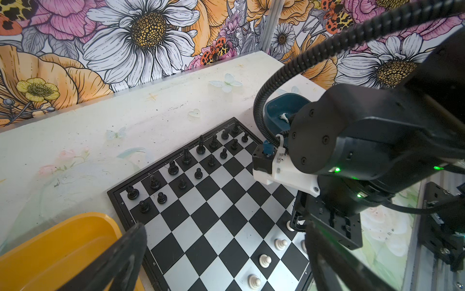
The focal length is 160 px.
Operator: To end up at the board at <218, 223>, should the yellow tray at <44, 263> be nudged left or right?
Robot: Right
Operator: Can you tell me whether the gripper should move up or down in the image to get away from the yellow tray at <44, 263>?
Robot: Up
Operator: Is the Euclidean distance from the gripper fingertips to the white pawn at <265, 259> at most 20 inches? Yes or no?
Robot: Yes
